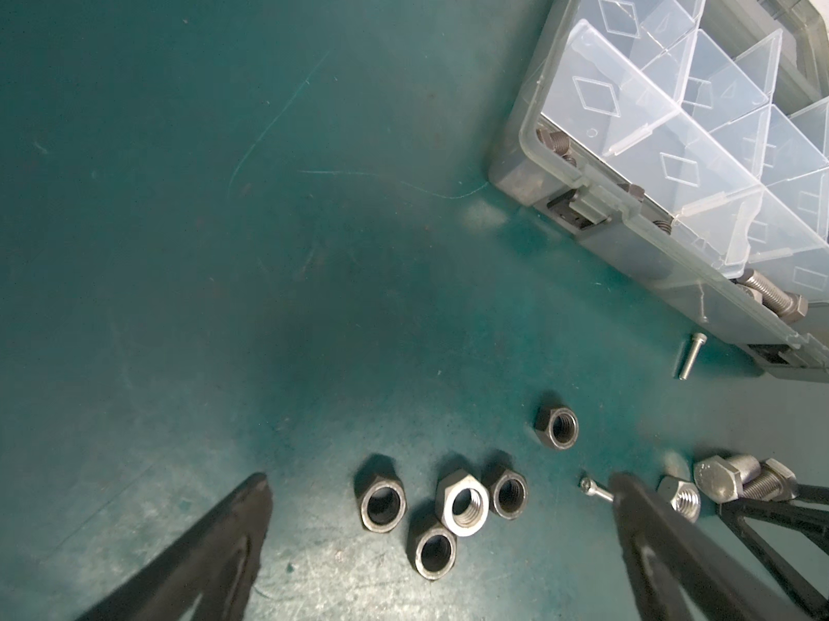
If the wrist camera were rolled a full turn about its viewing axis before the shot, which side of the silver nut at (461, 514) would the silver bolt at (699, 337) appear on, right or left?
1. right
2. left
1
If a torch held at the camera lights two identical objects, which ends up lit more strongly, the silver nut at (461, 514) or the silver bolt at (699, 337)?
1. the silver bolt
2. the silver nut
2
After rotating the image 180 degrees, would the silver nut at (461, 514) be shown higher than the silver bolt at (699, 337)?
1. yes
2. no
1
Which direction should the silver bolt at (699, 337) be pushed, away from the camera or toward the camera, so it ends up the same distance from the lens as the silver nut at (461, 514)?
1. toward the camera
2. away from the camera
1
